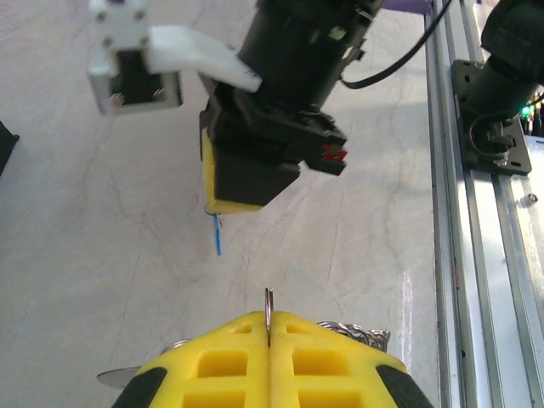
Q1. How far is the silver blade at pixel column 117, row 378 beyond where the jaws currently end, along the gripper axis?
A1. around 3.8 in

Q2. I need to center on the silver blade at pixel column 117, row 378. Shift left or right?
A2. left

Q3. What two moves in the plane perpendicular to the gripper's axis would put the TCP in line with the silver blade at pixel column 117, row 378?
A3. 4.4 in left; 6.0 in down

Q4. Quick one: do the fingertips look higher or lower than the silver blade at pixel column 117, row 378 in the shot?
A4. higher

